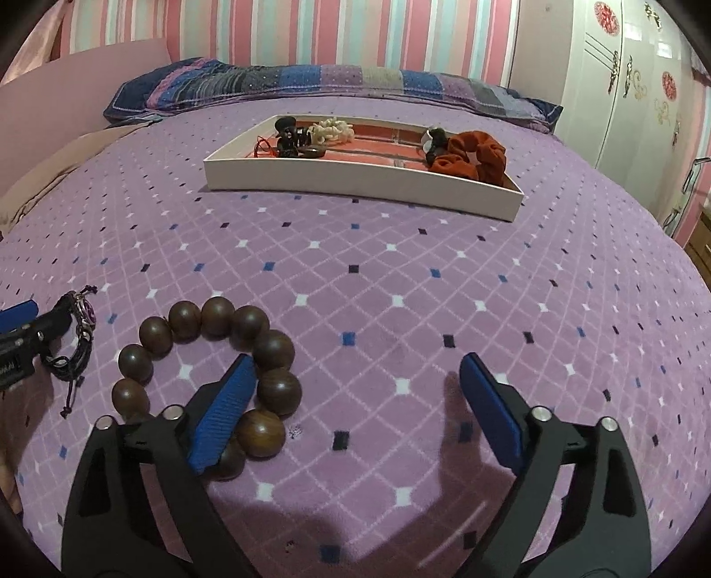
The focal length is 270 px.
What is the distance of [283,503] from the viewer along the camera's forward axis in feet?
0.249

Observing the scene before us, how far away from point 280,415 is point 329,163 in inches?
8.08

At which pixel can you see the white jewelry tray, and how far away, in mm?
[356,182], 240 mm

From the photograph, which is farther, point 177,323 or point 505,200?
point 505,200

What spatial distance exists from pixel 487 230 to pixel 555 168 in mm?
475

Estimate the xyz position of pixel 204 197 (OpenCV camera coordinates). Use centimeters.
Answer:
(-15.3, -8.7, 23.9)

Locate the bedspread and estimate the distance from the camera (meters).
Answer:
(445, 289), 0.163 meters

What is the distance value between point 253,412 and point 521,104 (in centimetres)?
152.6

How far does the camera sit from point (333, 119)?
0.382m

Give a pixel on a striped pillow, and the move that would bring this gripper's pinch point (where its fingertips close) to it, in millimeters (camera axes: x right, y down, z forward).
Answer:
[311, 85], offset (-167, -796, 717)

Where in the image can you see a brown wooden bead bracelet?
(213, 356)

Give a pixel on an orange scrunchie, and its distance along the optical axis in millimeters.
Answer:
(471,156), 270 millimeters

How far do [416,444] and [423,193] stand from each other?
0.693ft

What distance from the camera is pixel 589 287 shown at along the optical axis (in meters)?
0.177

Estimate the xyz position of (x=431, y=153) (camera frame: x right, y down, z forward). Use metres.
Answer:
(0.103, -0.175, 0.330)

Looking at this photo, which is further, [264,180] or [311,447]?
[264,180]

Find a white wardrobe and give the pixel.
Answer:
[645, 89]

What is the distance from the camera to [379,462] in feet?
0.298

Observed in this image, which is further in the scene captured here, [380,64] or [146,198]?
[380,64]

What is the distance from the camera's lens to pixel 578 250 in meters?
0.223

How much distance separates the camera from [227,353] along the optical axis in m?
0.123

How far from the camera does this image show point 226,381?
0.275 feet

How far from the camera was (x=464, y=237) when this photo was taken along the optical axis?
21.0 cm
